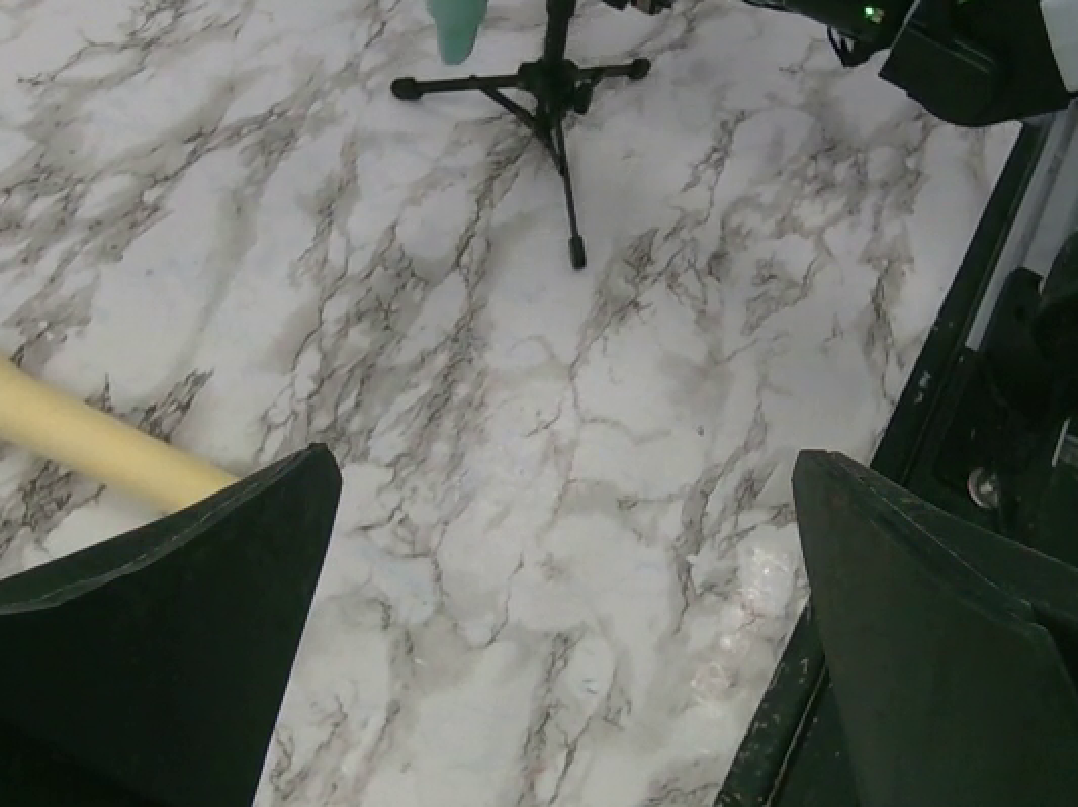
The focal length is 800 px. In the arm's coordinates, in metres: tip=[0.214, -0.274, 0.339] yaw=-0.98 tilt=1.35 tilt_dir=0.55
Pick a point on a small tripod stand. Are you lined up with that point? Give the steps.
Small tripod stand: at (561, 85)
Spot straight below the gripper: (502, 675)
Error right in the picture ≈ 0.017 m
Error up in the picture ≈ 0.372 m
Picture right, in the arm's axes = (cos(yaw), sin(yaw)) = (cos(-0.98), sin(-0.98)) = (0.557, -0.830)
Picture up, in the arm's axes = (-sin(yaw), cos(yaw)) = (0.830, 0.557)
Move = error right · picture right + error up · picture up = 0.017 · (0.557, -0.830) + 0.372 · (0.830, 0.557) = (0.318, 0.193) m
New position = tip + move = (0.214, -0.274) + (0.318, 0.193) = (0.532, -0.081) m
Distance to move = √(0.318² + 0.193²) = 0.372 m
Lined up (within 0.02 m)? 0.372 ≥ 0.02, so no
